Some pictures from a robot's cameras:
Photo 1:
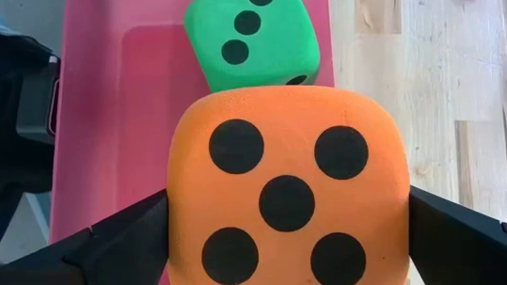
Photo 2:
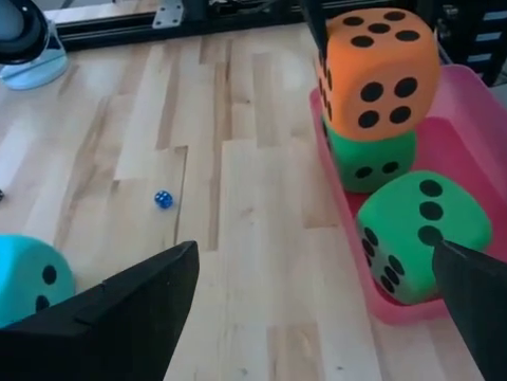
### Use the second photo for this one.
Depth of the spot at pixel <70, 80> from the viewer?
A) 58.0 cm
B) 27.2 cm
A)

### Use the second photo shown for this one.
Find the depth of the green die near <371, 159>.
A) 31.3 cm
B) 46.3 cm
A)

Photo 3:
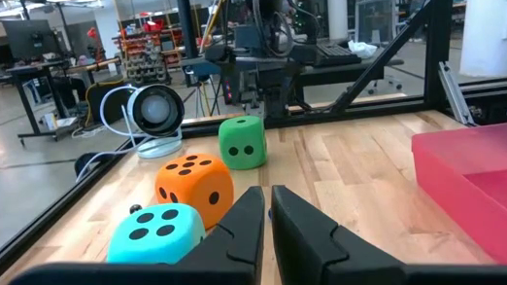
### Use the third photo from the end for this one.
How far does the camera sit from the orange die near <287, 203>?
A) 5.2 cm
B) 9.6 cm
B)

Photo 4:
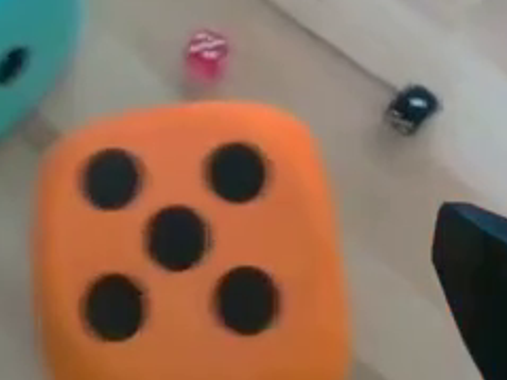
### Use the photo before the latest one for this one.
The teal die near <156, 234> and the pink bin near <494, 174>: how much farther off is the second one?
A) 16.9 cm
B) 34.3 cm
A)

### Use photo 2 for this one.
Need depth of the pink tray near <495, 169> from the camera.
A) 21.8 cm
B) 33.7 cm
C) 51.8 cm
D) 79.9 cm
B)

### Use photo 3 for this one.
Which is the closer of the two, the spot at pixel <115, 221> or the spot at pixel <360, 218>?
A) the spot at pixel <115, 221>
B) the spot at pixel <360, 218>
B)

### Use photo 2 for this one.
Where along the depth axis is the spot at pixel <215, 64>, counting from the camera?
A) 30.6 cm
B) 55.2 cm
B)

